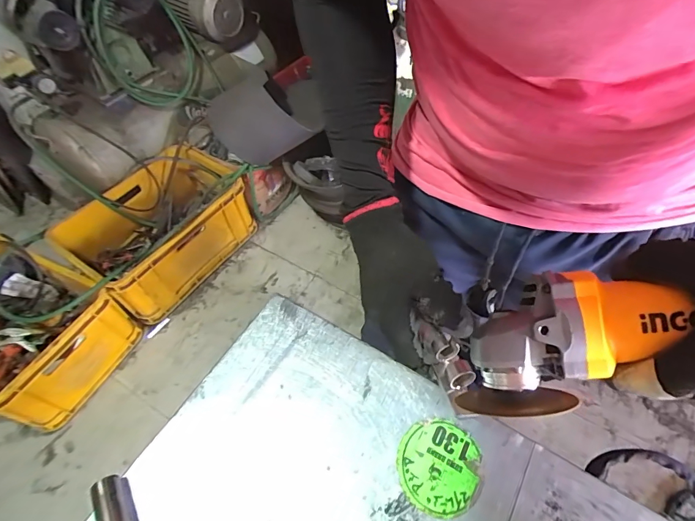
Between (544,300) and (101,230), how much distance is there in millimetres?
1521

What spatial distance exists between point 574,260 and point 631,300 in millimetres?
169

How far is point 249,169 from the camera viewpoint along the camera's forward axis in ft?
4.815

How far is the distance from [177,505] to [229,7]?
1643mm

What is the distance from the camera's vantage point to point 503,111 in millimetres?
279

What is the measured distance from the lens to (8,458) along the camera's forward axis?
119.5 cm

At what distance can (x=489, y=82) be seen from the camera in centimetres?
27.0

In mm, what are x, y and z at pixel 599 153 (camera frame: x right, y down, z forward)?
(186, -79, 276)

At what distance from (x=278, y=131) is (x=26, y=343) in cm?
109.1

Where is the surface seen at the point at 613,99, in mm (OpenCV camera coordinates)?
(167, -101, 231)

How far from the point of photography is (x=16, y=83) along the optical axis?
49.18 inches

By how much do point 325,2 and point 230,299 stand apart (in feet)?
4.047

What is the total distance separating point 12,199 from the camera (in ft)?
5.570

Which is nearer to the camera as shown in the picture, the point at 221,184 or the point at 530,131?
the point at 530,131

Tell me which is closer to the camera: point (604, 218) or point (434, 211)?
point (604, 218)

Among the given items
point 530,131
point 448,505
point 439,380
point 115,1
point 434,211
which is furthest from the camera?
point 115,1

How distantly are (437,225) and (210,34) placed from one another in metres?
1.465

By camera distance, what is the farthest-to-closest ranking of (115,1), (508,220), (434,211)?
(115,1) > (434,211) > (508,220)

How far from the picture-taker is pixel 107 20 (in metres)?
1.284

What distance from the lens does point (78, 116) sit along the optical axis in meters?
1.327

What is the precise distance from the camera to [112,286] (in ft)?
3.870

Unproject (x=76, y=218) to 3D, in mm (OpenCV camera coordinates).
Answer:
(-855, -141, 1326)

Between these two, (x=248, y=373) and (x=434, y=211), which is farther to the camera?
(x=434, y=211)
